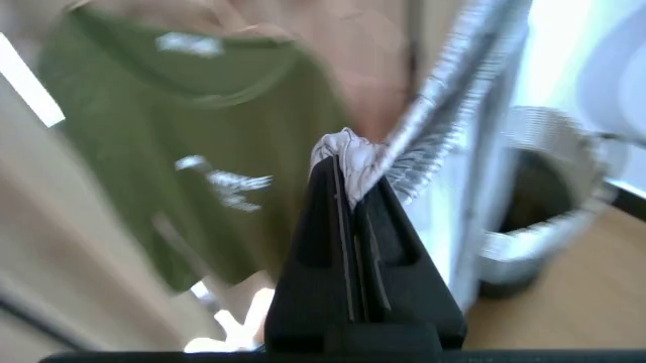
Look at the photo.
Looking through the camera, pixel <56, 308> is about 27.1 in away.
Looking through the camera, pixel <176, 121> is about 16.8 in away.
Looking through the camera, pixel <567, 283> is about 42.1 in away.
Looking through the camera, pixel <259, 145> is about 16.1 in away.
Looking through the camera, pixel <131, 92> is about 16.1 in away.
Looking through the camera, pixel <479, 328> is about 39.8 in away.
